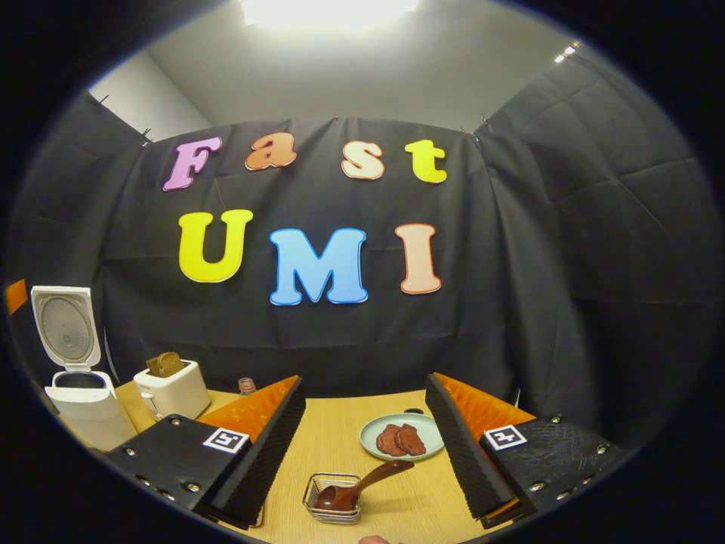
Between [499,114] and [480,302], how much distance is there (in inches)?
42.31

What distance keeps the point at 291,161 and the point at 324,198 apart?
0.261 metres

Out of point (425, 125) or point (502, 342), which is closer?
point (502, 342)

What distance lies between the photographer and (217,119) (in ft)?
5.669

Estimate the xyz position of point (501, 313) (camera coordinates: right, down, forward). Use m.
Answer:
(0.524, 0.173, 0.794)

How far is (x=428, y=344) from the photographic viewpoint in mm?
836

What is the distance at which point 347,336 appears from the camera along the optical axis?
81.7 cm

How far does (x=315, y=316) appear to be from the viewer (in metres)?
0.816

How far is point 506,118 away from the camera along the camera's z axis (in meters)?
0.783

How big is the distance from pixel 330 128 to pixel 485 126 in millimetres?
818

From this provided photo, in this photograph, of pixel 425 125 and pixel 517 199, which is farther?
pixel 425 125

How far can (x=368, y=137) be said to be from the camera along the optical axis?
0.993 meters

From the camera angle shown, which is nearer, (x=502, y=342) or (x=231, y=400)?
(x=231, y=400)

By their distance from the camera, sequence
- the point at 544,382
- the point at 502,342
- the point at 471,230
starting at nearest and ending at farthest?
the point at 544,382 → the point at 502,342 → the point at 471,230

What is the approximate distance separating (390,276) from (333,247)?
238 millimetres

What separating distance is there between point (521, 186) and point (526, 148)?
209mm

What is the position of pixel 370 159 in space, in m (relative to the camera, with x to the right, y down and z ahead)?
(0.034, -0.558, 0.961)

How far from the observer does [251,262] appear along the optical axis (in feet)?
2.668

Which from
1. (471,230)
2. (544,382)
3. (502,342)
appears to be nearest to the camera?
(544,382)

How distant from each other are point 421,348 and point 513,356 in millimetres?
354

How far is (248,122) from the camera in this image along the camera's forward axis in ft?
2.977

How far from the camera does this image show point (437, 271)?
2.940ft

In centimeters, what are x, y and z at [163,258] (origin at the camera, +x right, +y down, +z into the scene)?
(-81.1, -7.0, 73.7)
